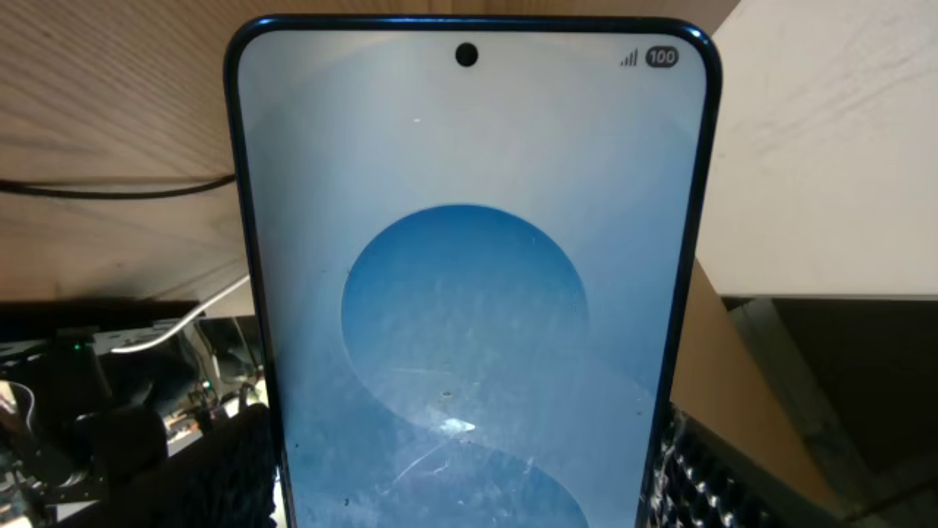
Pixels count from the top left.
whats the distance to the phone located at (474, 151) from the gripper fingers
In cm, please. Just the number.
5.6
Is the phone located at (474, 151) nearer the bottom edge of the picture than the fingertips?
no
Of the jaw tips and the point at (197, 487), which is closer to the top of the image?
the jaw tips
